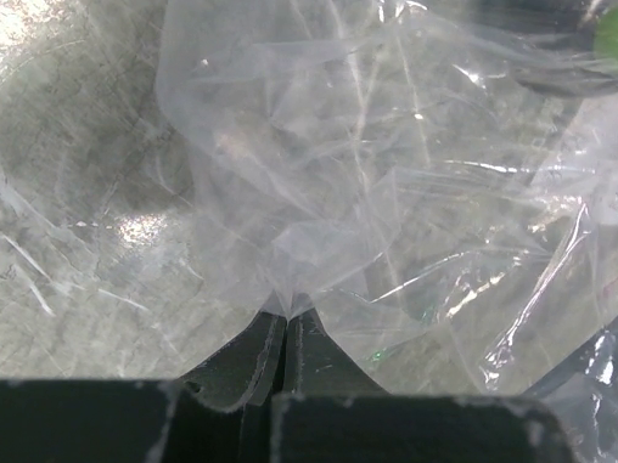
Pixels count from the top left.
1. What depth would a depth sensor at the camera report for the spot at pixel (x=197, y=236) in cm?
18.3
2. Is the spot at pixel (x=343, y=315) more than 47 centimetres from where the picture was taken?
No
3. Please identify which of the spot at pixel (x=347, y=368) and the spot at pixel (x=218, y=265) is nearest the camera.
spot at pixel (x=347, y=368)
